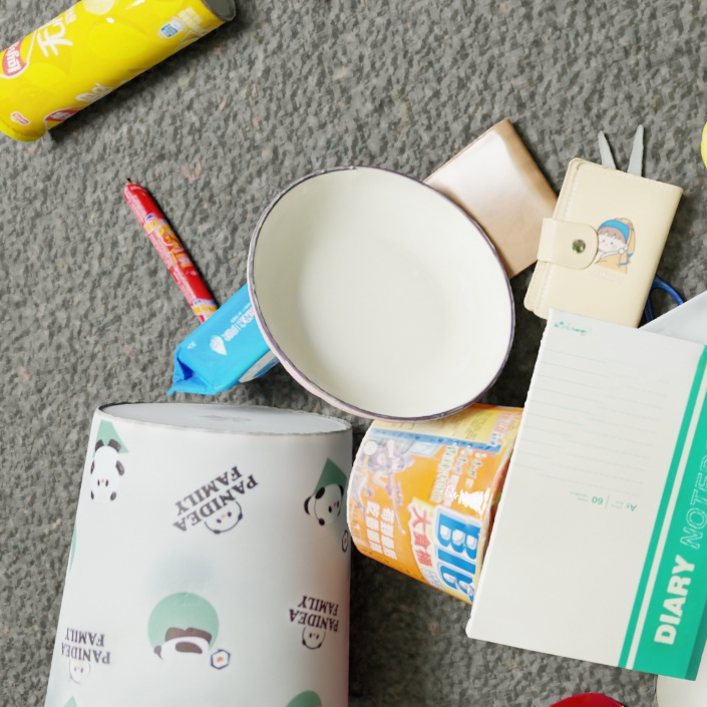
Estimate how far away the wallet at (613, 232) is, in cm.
64.8
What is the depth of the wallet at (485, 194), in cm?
68.9
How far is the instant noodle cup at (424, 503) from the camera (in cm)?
65.3
